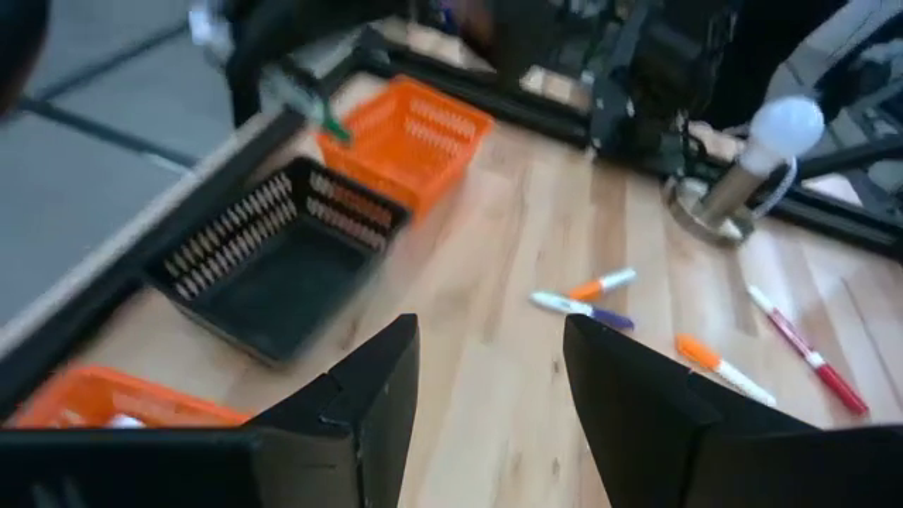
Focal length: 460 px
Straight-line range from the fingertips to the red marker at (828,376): 44 centimeters.
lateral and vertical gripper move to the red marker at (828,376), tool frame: 32 centimeters to the right / 18 centimeters down.
